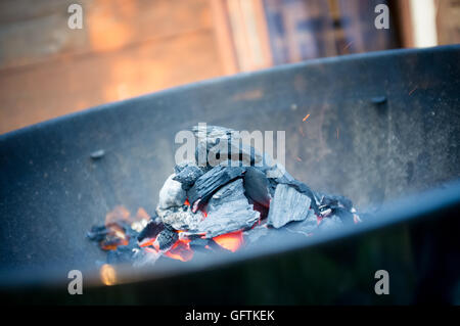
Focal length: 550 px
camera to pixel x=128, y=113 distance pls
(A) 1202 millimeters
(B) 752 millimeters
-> (B) 752 millimeters
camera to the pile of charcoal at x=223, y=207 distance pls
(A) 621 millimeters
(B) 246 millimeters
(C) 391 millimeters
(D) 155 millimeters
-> (A) 621 millimeters
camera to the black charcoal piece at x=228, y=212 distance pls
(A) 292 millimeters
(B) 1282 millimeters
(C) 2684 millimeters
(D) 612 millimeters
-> (D) 612 millimeters
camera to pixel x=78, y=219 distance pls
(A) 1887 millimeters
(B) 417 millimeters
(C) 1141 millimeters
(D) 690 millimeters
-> (D) 690 millimeters
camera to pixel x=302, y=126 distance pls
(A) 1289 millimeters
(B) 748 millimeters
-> (B) 748 millimeters
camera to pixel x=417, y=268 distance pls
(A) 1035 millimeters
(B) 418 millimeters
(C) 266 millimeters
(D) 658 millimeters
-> (B) 418 millimeters
